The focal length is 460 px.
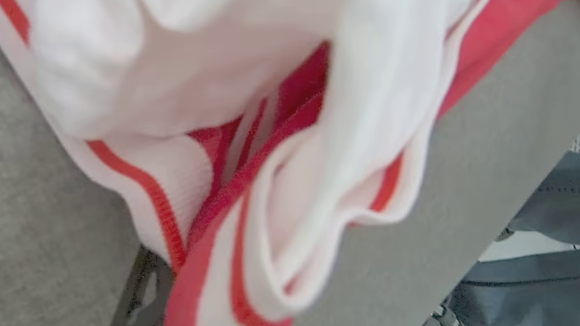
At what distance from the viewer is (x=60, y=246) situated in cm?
9.5

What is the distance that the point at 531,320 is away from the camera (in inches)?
27.22

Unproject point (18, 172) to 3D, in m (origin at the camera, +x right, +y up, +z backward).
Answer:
(-0.057, -0.002, -0.088)

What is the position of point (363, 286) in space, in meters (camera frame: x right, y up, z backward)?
(0.027, -0.046, -0.183)

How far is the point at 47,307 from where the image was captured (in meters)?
0.094

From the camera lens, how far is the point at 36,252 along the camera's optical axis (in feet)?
0.300

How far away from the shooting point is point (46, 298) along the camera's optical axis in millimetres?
94

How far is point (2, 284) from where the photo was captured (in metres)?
0.087

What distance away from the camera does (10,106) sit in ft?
0.283

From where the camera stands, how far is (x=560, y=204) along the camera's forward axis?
36.19 inches

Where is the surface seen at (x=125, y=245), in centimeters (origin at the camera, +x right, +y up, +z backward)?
(-3.9, -2.0, -10.5)

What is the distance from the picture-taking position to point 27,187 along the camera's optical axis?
0.089 metres
